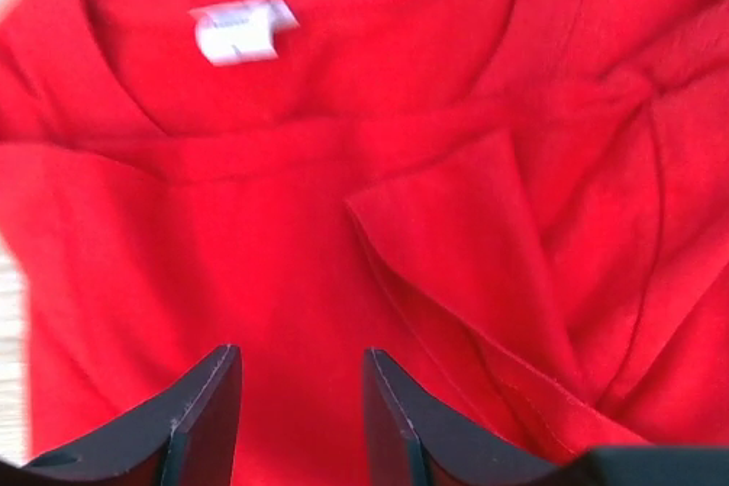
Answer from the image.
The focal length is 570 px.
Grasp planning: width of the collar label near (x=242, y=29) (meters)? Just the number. 0.020
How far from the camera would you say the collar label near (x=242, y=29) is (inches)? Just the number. 7.7
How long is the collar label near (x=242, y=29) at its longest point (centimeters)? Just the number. 3.7
